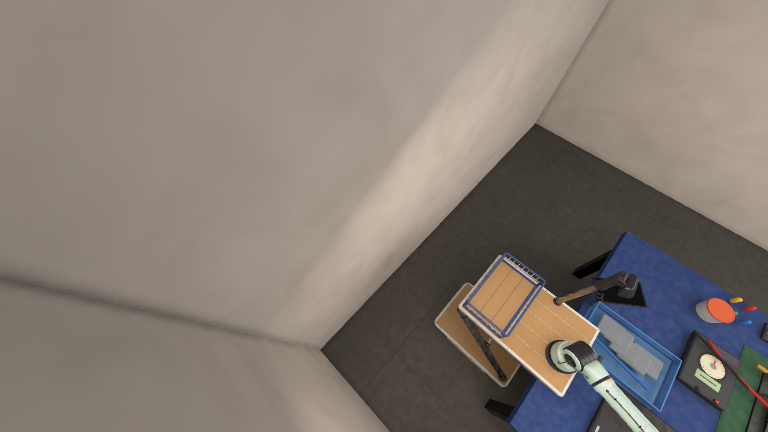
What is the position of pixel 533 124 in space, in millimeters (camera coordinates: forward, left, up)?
(3726, -1958, 1198)

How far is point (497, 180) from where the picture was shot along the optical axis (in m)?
3.358

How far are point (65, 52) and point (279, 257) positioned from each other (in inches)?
30.61

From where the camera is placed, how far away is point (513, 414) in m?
1.703

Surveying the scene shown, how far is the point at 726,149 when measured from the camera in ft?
8.572

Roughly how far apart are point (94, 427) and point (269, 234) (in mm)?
572

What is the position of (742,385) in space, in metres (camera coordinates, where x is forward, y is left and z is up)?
(1.726, -2.174, -1.028)

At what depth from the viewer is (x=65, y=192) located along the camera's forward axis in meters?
0.447

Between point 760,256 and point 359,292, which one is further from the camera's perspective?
point 760,256

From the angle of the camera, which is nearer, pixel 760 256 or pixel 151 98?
pixel 151 98

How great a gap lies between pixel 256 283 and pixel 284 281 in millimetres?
167

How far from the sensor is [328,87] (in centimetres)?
71.6

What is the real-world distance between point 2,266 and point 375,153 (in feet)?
3.025

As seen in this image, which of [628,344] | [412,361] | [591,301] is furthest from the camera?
[412,361]

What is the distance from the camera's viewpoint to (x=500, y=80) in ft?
5.456

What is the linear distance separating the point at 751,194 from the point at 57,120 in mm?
4562

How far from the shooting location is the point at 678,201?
3.184 meters

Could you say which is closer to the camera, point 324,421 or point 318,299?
point 324,421

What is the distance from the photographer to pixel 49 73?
0.359m

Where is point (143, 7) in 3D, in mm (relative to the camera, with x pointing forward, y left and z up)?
(385, 325, 282)

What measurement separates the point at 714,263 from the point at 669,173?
987 mm

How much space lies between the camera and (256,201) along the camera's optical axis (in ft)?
2.549

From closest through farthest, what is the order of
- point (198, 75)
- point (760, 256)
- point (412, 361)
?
point (198, 75), point (412, 361), point (760, 256)
